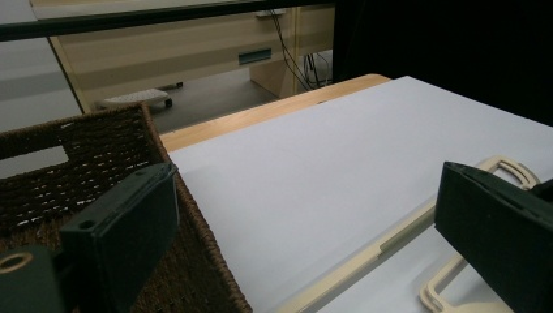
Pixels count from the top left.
ok so the point at (187, 278) and the point at (321, 80), which one is further away from the camera in this shot
Answer in a sentence. Comparing the point at (321, 80) and the point at (187, 278), the more distant object is the point at (321, 80).
what is distance of the point at (421, 205) to the camera
No need to be exact. Answer in a sentence. The point at (421, 205) appears at a camera distance of 36 cm.
Which lies at the greater depth: the point at (84, 172) or the point at (39, 128)? Answer in a sentence. Between the point at (84, 172) and the point at (39, 128), the one lying at greater depth is the point at (84, 172).
Please verify whether the lens is less than 60 cm from the point at (479, 284). Return a boolean. True
In this picture, how far from the camera is the point at (85, 99)? No need to be exact. Answer in a sentence. In this image, the depth of the point at (85, 99) is roughly 127 cm.
Work out how far the point at (421, 205) is from the point at (479, 284). No need to be exact. Answer in a sentence. The real-world distance between the point at (421, 205) and the point at (479, 284) is approximately 11 cm.
